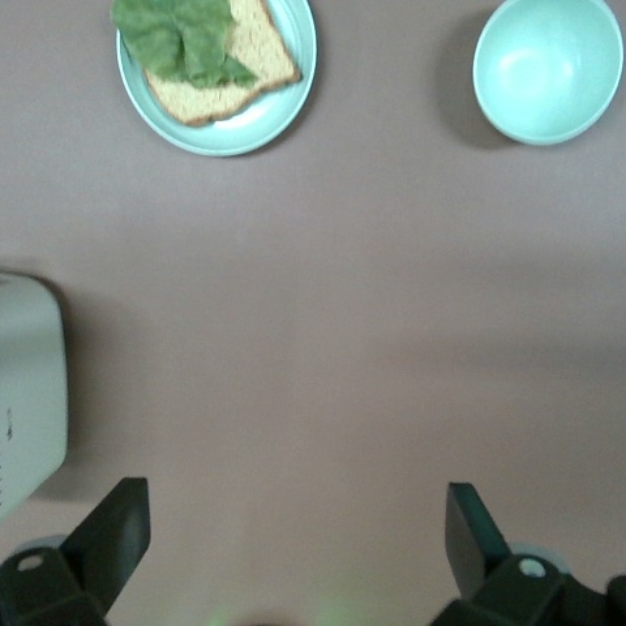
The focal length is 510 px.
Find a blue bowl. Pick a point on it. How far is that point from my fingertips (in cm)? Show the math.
Where the fingertips would meet: at (298, 509), depth ≈ 16.4 cm
Blue bowl: at (551, 55), depth ≈ 49.9 cm
Ahead = object depth − fingertip depth = 49.9 − 16.4 = 33.5 cm
Right of the fingertips ≈ 23.0 cm
Down from the fingertips ≈ -32.4 cm
Straight-line distance = √(ahead² + right² + down²) = √(33.5² + 23.0² + (-32.4)²) = 52.0 cm
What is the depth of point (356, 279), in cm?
56.6
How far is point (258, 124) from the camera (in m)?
0.525
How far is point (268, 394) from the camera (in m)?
0.602
